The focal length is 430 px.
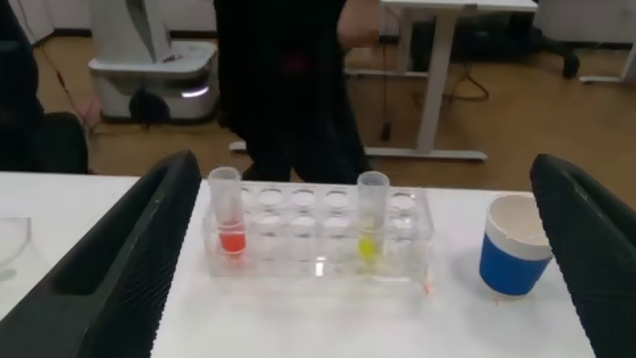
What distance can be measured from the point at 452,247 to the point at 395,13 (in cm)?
293.4

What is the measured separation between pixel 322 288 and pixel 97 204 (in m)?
0.327

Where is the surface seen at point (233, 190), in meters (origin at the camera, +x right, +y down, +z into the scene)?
(-0.081, 0.011, 0.422)

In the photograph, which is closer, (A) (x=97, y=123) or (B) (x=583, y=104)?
(A) (x=97, y=123)

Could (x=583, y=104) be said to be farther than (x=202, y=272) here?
Yes

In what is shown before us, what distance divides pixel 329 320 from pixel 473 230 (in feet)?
0.742

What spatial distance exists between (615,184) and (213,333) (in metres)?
1.965

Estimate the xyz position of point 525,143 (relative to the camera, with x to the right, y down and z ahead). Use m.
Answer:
(1.019, -0.172, 2.073)

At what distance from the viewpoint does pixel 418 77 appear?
2711mm

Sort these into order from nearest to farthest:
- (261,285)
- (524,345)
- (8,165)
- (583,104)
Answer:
(524,345) < (261,285) < (8,165) < (583,104)

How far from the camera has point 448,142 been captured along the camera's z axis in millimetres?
2080

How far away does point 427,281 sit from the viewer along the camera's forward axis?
0.470 metres

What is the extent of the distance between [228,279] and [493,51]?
2913 mm

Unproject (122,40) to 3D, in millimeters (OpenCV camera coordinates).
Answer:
(-899, -638, 2014)

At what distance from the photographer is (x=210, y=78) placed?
2238 millimetres

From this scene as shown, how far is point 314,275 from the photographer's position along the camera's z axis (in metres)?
0.479

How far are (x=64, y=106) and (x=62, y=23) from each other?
1.340 metres

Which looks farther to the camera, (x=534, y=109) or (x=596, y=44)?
(x=596, y=44)

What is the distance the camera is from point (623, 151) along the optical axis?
2022 millimetres

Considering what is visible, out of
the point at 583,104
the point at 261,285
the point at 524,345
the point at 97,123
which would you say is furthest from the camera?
the point at 583,104

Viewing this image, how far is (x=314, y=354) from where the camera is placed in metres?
0.401

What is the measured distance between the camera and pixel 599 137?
213.8 centimetres

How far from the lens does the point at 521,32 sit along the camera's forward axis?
287.5 cm
